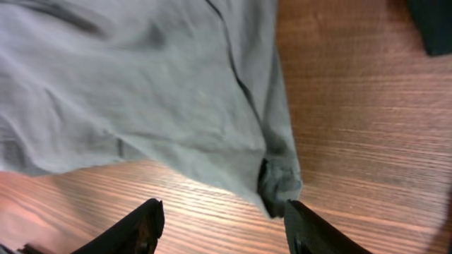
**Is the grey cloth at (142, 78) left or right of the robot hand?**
I'd say left.

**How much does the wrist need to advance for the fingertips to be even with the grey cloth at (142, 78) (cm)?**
The grey cloth at (142, 78) is 13.6 cm ahead.

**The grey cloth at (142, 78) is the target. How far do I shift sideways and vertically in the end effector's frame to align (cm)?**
Move 7.5 cm to the left and 2.4 cm up.

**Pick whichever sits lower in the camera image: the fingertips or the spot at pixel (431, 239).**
In the camera image, the spot at pixel (431, 239) appears lower than the fingertips.

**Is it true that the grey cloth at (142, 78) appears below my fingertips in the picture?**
No.

